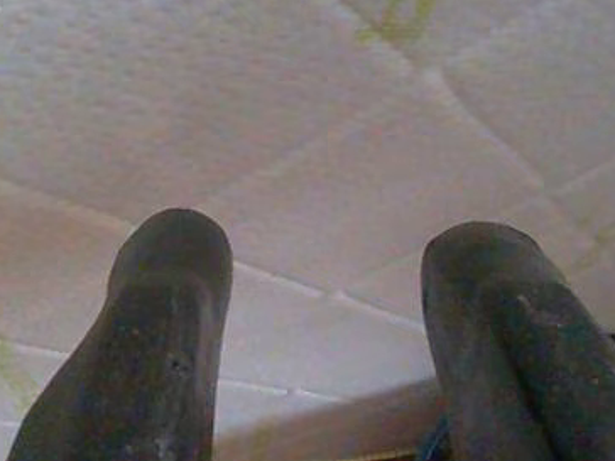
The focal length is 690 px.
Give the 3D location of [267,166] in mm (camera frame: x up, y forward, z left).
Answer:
(19, 211, 13)

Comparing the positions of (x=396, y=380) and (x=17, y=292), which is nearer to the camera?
(x=17, y=292)

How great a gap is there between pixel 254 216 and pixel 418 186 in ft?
0.190

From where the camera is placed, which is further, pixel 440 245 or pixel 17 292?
pixel 17 292

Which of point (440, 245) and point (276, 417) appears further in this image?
point (276, 417)

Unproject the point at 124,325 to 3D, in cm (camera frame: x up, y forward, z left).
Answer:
(-1.0, 6.9, 1.9)

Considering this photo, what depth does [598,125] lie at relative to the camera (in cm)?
23.0

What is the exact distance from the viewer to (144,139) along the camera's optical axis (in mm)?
187

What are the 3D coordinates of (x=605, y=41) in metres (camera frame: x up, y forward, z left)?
(0.052, 0.192, -0.082)

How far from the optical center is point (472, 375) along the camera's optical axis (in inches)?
3.18

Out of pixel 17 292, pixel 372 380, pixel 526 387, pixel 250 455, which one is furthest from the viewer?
pixel 250 455

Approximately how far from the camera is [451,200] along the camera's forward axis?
255 mm

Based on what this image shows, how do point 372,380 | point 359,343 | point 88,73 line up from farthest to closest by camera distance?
point 372,380 → point 359,343 → point 88,73

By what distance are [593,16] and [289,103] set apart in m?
0.083

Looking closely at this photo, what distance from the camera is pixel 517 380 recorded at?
2.72 inches

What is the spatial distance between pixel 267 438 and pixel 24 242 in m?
0.363

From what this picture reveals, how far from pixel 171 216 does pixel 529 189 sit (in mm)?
195

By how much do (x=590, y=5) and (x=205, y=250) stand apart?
0.138 meters

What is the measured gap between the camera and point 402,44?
0.578 feet

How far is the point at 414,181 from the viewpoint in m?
0.237

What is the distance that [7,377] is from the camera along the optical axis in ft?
1.079

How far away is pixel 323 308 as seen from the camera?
326 millimetres

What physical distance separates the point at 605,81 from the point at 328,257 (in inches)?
4.73
